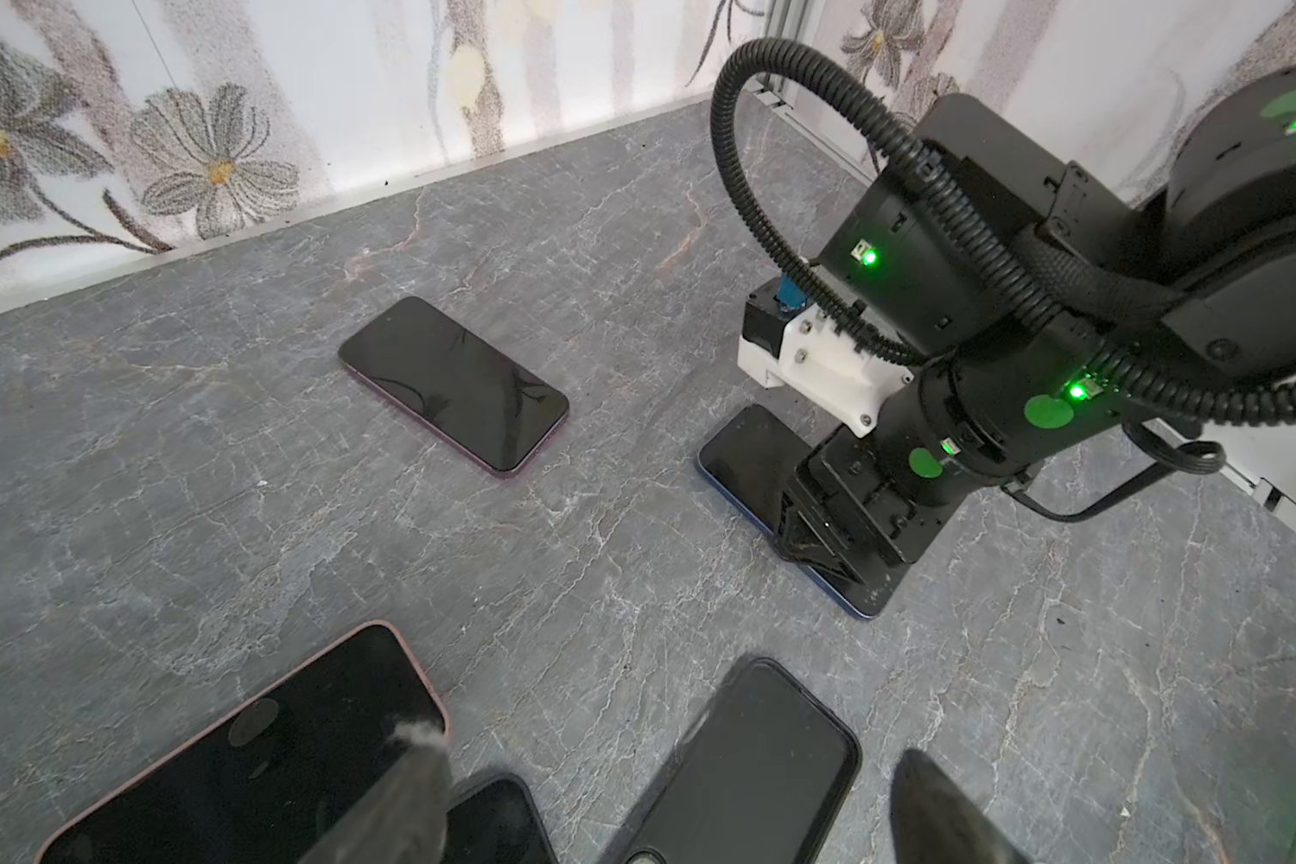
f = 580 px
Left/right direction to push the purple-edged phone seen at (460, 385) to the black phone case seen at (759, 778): right.
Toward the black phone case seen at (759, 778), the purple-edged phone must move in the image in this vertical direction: down.
